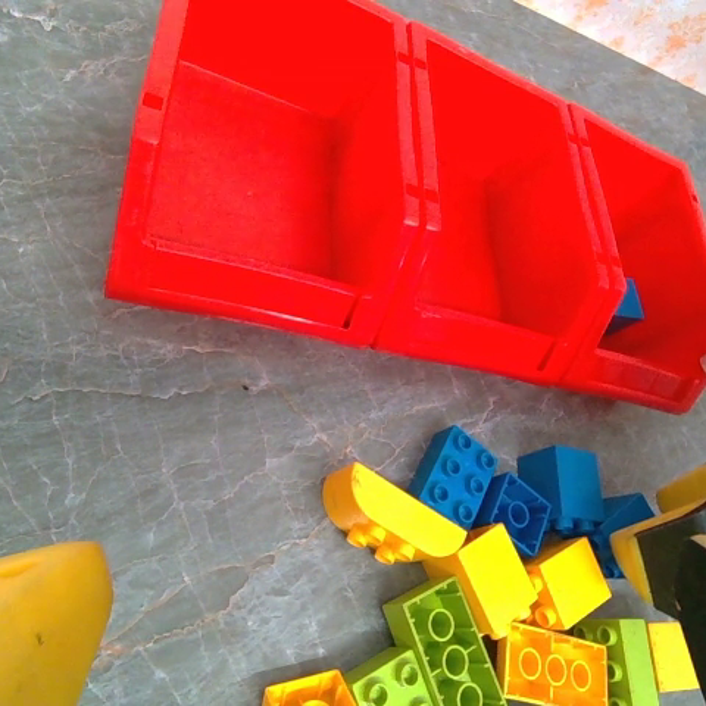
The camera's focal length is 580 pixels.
Q: Would a coin placed midway between the blue lego seen at (455,471) and the blue brick seen at (562,474) be on the right of the blue brick seen at (562,474) in the photo?
A: no
Q: Would tapping the blue brick seen at (562,474) from the right move it closer to the middle of the image?
A: yes
